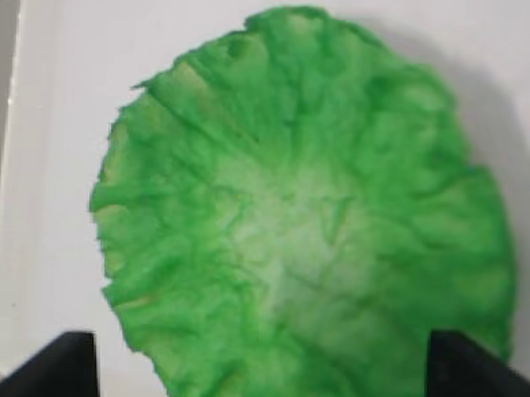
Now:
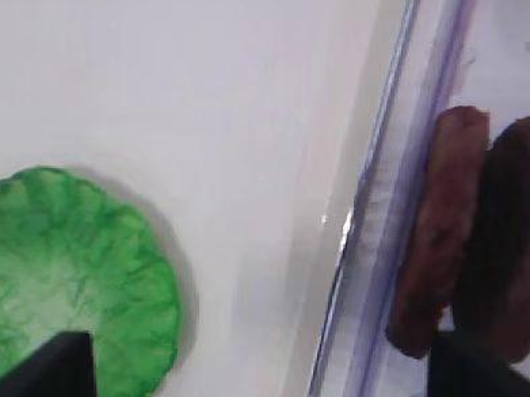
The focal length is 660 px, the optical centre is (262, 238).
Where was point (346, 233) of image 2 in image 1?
out of view
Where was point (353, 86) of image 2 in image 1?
out of view
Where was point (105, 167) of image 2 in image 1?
[392, 15]
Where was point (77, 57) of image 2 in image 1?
out of view
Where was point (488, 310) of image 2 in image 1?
out of view
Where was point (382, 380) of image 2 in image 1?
out of view
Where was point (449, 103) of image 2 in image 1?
out of view
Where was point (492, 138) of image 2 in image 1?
out of view
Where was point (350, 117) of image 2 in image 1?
out of view
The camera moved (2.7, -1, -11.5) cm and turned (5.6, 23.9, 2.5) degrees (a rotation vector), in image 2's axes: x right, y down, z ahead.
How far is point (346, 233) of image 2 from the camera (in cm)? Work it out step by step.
Same point in image 1: out of view, so can't triangulate
Depth by eye ≈ 29.7 cm
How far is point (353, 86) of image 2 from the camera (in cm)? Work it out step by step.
Same point in image 1: out of view, so can't triangulate
Depth by eye ≈ 29.2 cm
